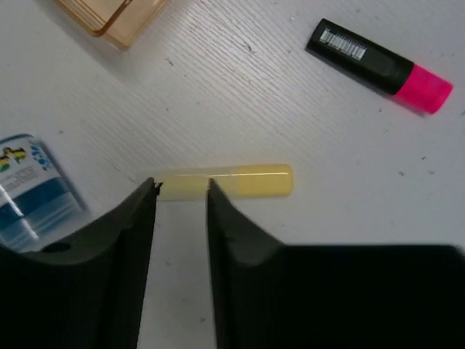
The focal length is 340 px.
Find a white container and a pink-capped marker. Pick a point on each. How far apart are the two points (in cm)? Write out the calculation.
White container: pixel (9, 188), depth ≈ 21.7 cm
Pink-capped marker: pixel (388, 73), depth ≈ 23.8 cm
Gap in the image plane ≈ 26.9 cm
Depth gap = 23.8 - 21.7 = 2.1 cm
Total distance = √(gap in the image plane² + depth gap²) = √(26.9² + 2.1²) = 27.0 cm
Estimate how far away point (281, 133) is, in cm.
26.1
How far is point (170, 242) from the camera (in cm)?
27.3
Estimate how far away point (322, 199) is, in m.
0.26
